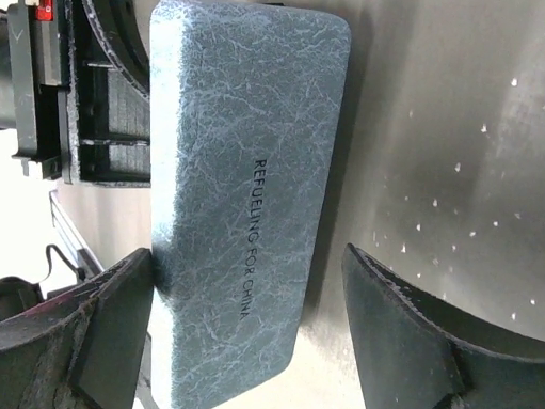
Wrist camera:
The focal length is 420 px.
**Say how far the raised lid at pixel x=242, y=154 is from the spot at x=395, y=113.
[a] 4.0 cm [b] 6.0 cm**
b

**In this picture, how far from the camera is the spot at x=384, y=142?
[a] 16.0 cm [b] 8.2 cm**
a

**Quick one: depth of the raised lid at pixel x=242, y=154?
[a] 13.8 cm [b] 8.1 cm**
a

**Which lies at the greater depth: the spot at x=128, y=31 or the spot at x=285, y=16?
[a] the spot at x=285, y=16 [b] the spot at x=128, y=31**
b

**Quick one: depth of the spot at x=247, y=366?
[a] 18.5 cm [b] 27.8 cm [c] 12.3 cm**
a

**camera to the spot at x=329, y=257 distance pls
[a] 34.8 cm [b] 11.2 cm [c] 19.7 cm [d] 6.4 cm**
c

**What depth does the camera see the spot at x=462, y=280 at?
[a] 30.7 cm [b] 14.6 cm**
b

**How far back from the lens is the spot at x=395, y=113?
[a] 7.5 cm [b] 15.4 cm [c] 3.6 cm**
b

